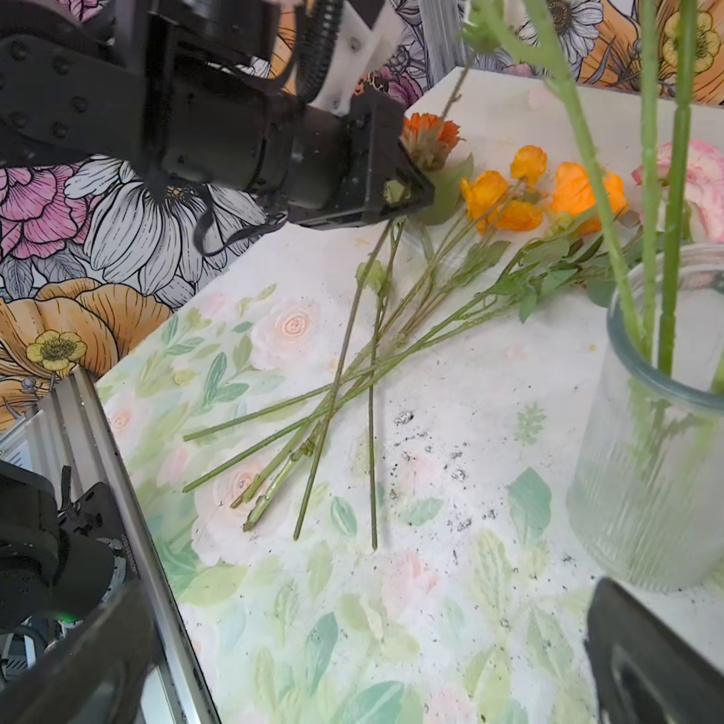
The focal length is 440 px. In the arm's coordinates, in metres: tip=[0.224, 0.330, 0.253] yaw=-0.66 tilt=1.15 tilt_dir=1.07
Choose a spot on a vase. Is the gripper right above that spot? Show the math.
Vase: at (680, 446)
Spot straight below the gripper: (497, 673)
Offset right in the image ≈ 0.095 m
Offset up in the image ≈ 0.055 m
Image right, in the arm's axes = (cos(yaw), sin(yaw)) = (cos(-0.66), sin(-0.66)) = (0.790, -0.613)
Image up, in the arm's axes = (-sin(yaw), cos(yaw)) = (0.613, 0.790)
Move = offset right × image right + offset up × image up = 0.095 × (0.790, -0.613) + 0.055 × (0.613, 0.790) = (0.109, -0.015) m
Target = tip + move = (0.224, 0.330) + (0.109, -0.015) = (0.333, 0.315) m
Length of the move = √(0.109² + (-0.015)²) = 0.110 m
Lined up (within 0.02 m)? 0.110 ≥ 0.02, so no
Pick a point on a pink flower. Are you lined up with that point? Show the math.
Pink flower: at (711, 175)
Spot straight below the gripper: (497, 673)
Offset right in the image ≈ 0.240 m
Offset up in the image ≈ 0.314 m
Image right, in the arm's axes = (cos(yaw), sin(yaw)) = (cos(-0.66), sin(-0.66)) = (0.790, -0.613)
Image up, in the arm's axes = (-sin(yaw), cos(yaw)) = (0.613, 0.790)
Move = offset right × image right + offset up × image up = 0.240 × (0.790, -0.613) + 0.314 × (0.613, 0.790) = (0.382, 0.101) m
Target = tip + move = (0.224, 0.330) + (0.382, 0.101) = (0.606, 0.431) m
Length of the move = √(0.382² + 0.101²) = 0.395 m
Lined up (within 0.02 m)? 0.395 ≥ 0.02, so no
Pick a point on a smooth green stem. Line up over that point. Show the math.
Smooth green stem: at (650, 298)
Spot straight below the gripper: (497, 673)
Offset right in the image ≈ 0.095 m
Offset up in the image ≈ 0.094 m
Image right, in the arm's axes = (cos(yaw), sin(yaw)) = (cos(-0.66), sin(-0.66)) = (0.790, -0.613)
Image up, in the arm's axes = (-sin(yaw), cos(yaw)) = (0.613, 0.790)
Move = offset right × image right + offset up × image up = 0.095 × (0.790, -0.613) + 0.094 × (0.613, 0.790) = (0.133, 0.016) m
Target = tip + move = (0.224, 0.330) + (0.133, 0.016) = (0.357, 0.346) m
Length of the move = √(0.133² + 0.016²) = 0.134 m
Lined up to begin with (within 0.02 m)? 0.134 ≥ 0.02, so no
